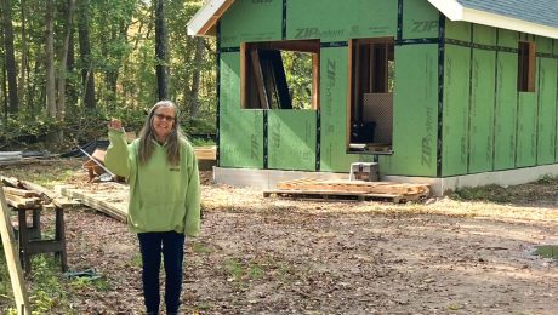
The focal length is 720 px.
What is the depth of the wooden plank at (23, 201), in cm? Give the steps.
Edge pixels: (5, 199), (41, 203)
Physical size ~ 35.5 cm
Size in pixels = sqrt((41 - 5)**2 + (203 - 199)**2) = 36 px
Distance = focal length * physical size / size in pixels = 720 * 35.5 / 36 = 710.0 cm
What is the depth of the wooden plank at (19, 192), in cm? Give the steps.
Edge pixels: (3, 189), (35, 194)
Physical size ~ 34.4 cm
Size in pixels = sqrt((35 - 3)**2 + (194 - 189)**2) = 32 px
Distance = focal length * physical size / size in pixels = 720 * 34.4 / 32 = 774.0 cm
